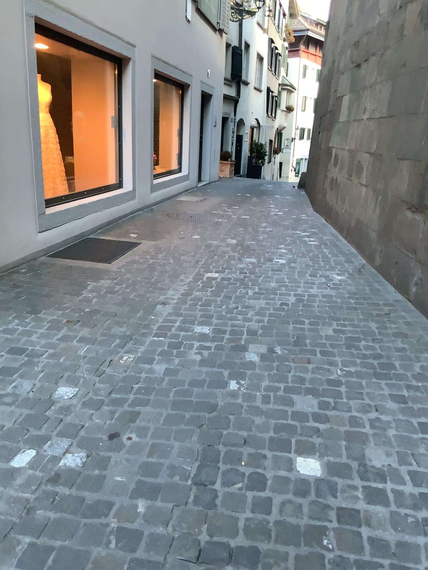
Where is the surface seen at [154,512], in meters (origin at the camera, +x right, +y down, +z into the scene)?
(-0.20, 0.78, 1.59)

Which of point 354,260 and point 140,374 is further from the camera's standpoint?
point 354,260

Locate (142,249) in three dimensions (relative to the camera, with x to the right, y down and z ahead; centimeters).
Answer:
(-74, -31, 495)

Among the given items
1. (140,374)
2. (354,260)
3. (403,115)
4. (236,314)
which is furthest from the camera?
(354,260)

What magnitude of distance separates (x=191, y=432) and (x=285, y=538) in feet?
2.07

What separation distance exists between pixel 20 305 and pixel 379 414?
241 cm

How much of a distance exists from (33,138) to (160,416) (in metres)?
2.89

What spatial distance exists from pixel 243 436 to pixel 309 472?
0.32 meters

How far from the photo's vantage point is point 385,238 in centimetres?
420

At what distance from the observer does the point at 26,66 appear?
3826 mm

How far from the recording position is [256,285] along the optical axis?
3.90m

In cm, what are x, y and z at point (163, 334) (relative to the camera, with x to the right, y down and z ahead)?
(-32, 35, 297)

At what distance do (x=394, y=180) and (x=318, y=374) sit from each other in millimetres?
2398

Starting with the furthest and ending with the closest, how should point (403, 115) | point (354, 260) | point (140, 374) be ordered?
point (354, 260) → point (403, 115) → point (140, 374)

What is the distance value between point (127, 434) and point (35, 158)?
296 cm

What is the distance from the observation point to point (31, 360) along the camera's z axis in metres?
2.54

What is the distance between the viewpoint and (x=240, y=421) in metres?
2.09

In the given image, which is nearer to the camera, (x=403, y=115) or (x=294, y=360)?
(x=294, y=360)

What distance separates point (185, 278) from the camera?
13.3ft

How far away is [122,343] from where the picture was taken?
9.29 ft

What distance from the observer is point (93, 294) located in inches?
141

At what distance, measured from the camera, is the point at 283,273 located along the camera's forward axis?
4.21 meters
